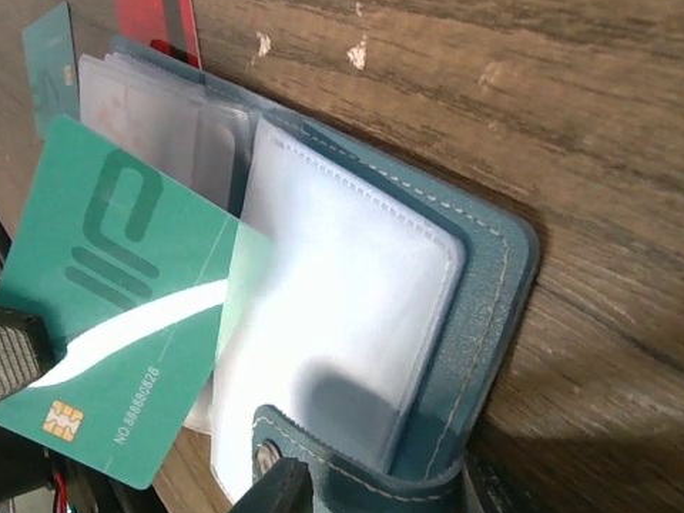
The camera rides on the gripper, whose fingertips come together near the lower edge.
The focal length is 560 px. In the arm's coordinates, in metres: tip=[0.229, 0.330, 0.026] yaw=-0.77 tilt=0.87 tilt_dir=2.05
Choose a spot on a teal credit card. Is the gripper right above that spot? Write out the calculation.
Teal credit card: pixel (138, 272)
Spot straight below the gripper: (386, 491)
Offset right in the image: about -0.067 m
Offset up in the image: about 0.031 m
Image right, in the arm's axes = (cos(yaw), sin(yaw)) = (cos(-0.77), sin(-0.77)) = (0.718, -0.696)
Image up, in the arm's axes = (-sin(yaw), cos(yaw)) = (0.696, 0.718)
Move = offset right * image right + offset up * image up = -0.067 * (0.718, -0.696) + 0.031 * (0.696, 0.718) = (-0.027, 0.069) m
Goal = tip + move = (0.229, 0.330) + (-0.027, 0.069) = (0.202, 0.399) m
Distance to move = sqrt((-0.027)^2 + 0.069^2) = 0.074 m
Lined up (within 0.02 m)? 0.074 >= 0.02, so no
